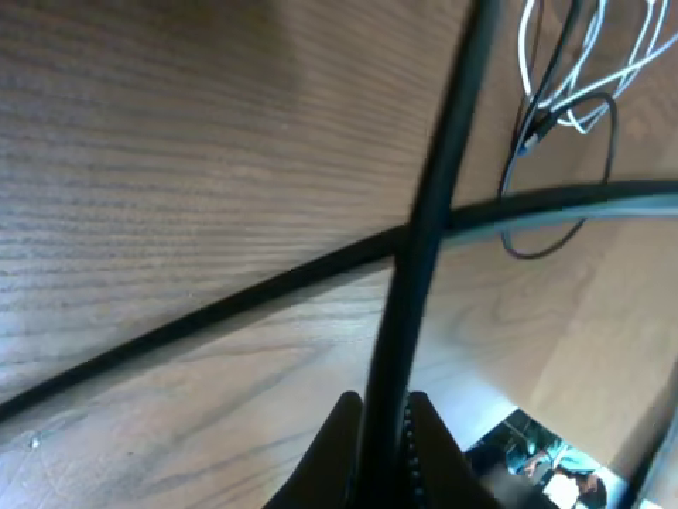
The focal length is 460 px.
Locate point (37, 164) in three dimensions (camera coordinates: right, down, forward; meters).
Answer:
(-0.068, -0.020, 0.111)

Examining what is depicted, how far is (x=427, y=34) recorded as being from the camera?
0.177 metres

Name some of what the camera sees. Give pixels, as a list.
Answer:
- white cord (572, 115)

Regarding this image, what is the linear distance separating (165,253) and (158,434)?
8.0cm

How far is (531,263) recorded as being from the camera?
0.419 m

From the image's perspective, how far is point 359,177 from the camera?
190mm

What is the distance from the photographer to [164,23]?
114 millimetres

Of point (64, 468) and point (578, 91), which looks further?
point (578, 91)

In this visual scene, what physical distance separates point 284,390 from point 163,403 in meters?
0.066

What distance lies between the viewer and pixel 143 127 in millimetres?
123

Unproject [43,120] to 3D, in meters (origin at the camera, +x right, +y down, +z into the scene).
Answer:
(-0.065, -0.029, 0.107)

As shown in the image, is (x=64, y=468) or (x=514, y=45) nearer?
(x=64, y=468)

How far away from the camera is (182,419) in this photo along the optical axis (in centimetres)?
18.7

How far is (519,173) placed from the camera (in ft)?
0.983

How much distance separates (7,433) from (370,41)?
0.164 m

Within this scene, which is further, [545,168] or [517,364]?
[517,364]

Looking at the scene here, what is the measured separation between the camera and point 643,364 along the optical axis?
0.667 m

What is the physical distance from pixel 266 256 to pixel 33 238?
0.074 m
